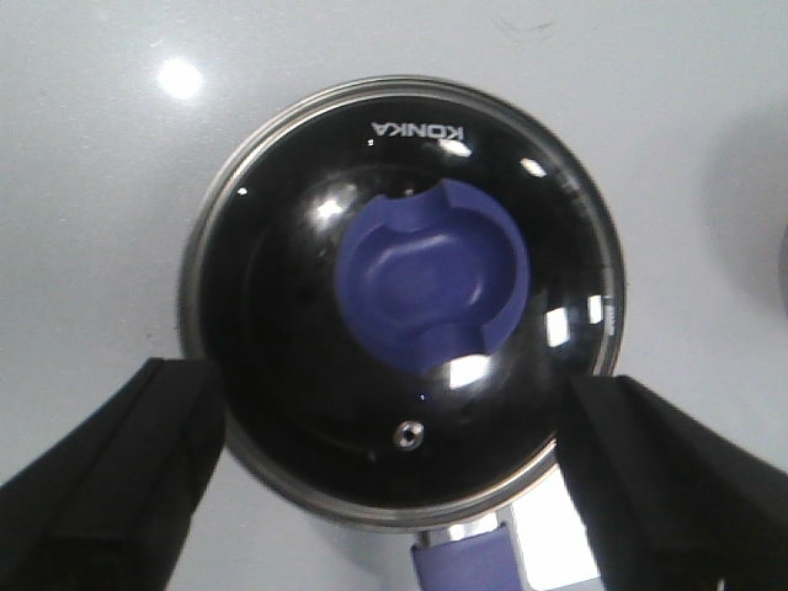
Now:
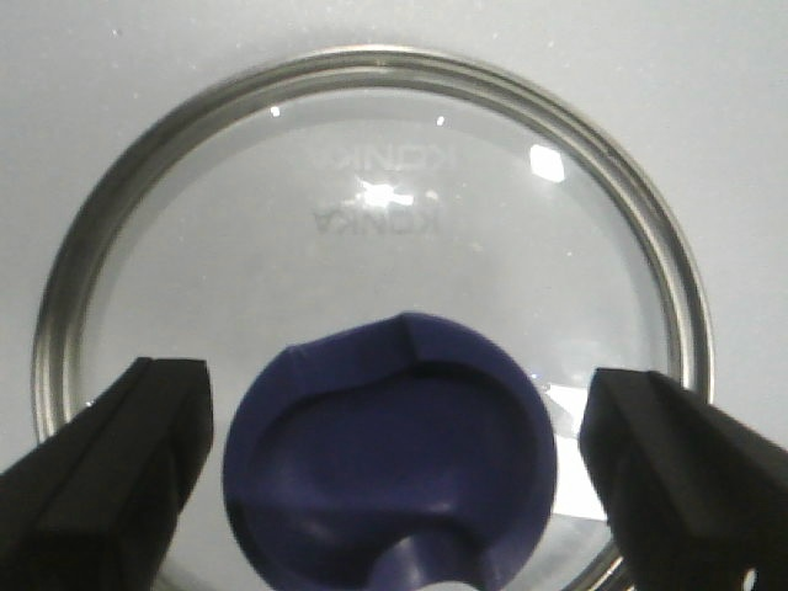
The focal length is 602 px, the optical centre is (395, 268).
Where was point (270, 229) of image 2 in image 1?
out of view
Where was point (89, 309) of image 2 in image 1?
out of view
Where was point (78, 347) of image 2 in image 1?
out of view
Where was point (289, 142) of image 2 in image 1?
out of view
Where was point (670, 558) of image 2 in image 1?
on the gripper
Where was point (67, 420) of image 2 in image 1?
out of view
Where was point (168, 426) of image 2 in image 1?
on the gripper
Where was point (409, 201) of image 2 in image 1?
out of view
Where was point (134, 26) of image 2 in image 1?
out of view
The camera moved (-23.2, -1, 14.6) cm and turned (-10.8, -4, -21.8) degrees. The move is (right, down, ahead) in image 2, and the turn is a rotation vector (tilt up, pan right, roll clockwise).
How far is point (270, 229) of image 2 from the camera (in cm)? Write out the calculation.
Match in image 1: out of view, so can't triangulate
Depth ≈ 16.3 cm
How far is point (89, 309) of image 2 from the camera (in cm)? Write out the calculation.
Match in image 1: out of view, so can't triangulate
Depth ≈ 16.3 cm
